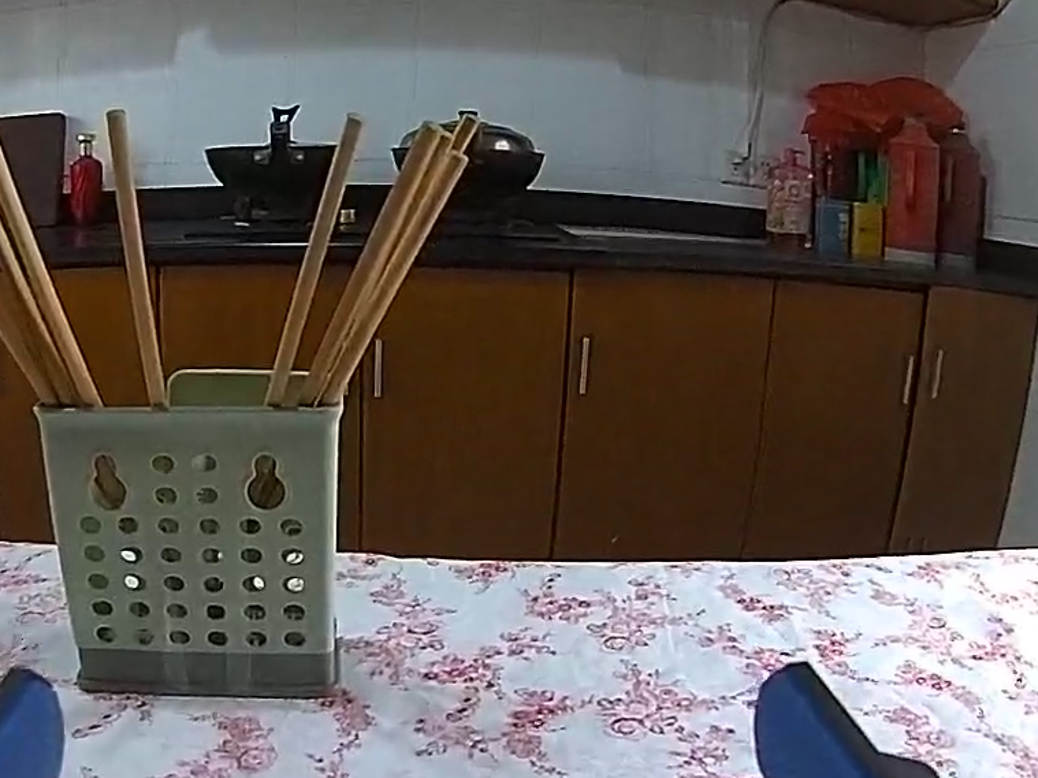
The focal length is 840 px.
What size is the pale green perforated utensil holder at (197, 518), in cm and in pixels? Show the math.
Physical size ~ 15.4 cm
Opposite edges: (185, 693), (189, 369)
Size in the image = sqrt((189 - 185)**2 + (693 - 369)**2) = 324 px
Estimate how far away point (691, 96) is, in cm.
191.3
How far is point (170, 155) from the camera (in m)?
1.908
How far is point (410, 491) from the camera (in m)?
1.585
